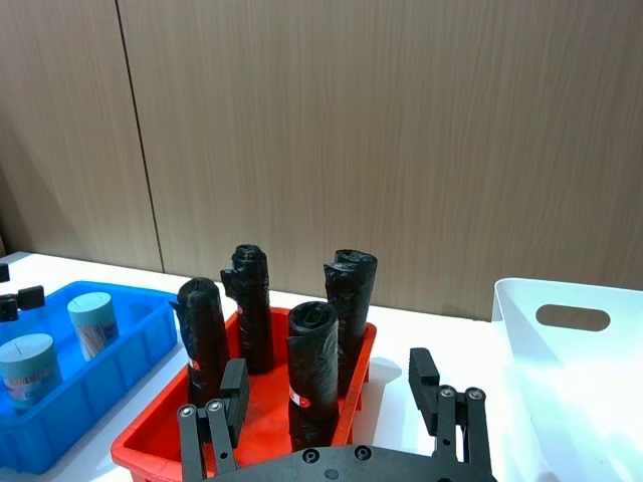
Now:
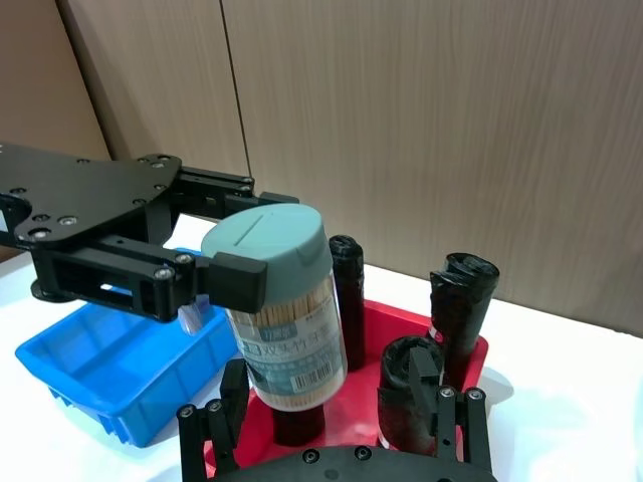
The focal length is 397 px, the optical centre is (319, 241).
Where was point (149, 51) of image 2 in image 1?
[47, 97]
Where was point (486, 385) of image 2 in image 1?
[380, 370]
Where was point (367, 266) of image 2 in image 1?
[270, 292]
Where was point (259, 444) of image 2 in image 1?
[176, 443]
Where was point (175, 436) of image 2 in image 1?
[80, 457]
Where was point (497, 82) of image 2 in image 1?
[364, 125]
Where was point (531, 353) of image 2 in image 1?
[414, 344]
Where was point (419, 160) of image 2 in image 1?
[309, 190]
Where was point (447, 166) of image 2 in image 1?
[333, 194]
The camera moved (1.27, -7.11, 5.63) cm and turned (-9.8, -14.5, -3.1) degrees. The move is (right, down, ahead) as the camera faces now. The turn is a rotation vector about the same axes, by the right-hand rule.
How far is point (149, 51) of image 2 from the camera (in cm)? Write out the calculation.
In image 1: (47, 97)
Lens distortion: small
Without the rotation = (47, 97) rotated by (9.8, 14.5, 3.1) degrees = (170, 27)
Shift in y = 27 − 51 = -24 px
Pixels from centre = 27 − 241 = -214 px
Depth = (focal length × move down − pixels from centre × move ahead) ÷ shift = (397 × (-7.11) − (-214) × 5.63) ÷ (-24) = (-2822.67 − (-1204.82)) ÷ (-24) = -1617.85 ÷ (-24) = 67.4 cm
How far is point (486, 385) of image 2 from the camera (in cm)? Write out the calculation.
In image 1: (380, 370)
Lens distortion: small
Without the rotation = (380, 370) rotated by (9.8, 14.5, 3.1) degrees = (479, 310)
Shift in y = 310 − 385 = -75 px
Pixels from centre = 310 − 241 = 69 px
Depth = (focal length × move down − pixels from centre × move ahead) ÷ shift = (397 × (-7.11) − 69 × 5.63) ÷ (-75) = (-2822.67 − 388.47) ÷ (-75) = -3211.14 ÷ (-75) = 42.8 cm
